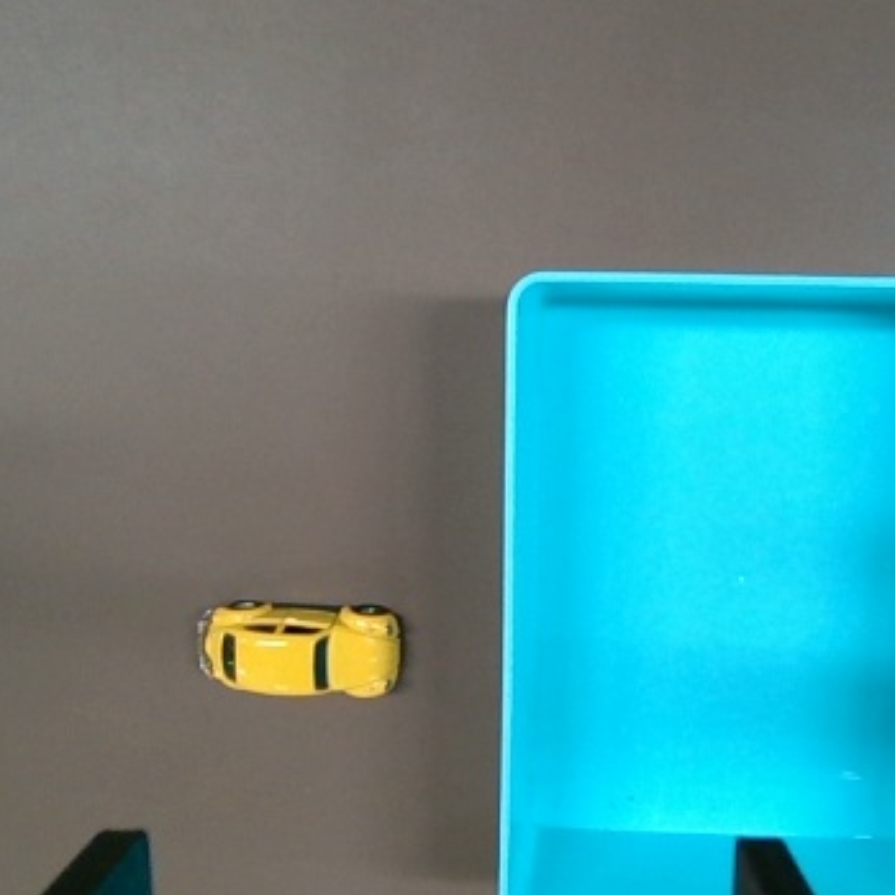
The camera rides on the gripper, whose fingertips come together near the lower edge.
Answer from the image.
> Does aligning the hand with the car seen at column 301, row 650 involve moving right?
No.
> Compared with the jaws, is the bin seen at column 793, row 573 on the left or the right? Use a full sentence.
The side of the gripper that the bin seen at column 793, row 573 is on is the right.
> How far must you still advance to be level with the car seen at column 301, row 650? Use a full sentence.
The approach depth from the fingertips to the car seen at column 301, row 650 is about 35.3 cm.
> What forward distance along the gripper's pointing direction separates the fingertips from the bin seen at column 793, row 573? Use a full sentence.
The gripper's remaining advance to be level with the bin seen at column 793, row 573 is 36.6 cm.
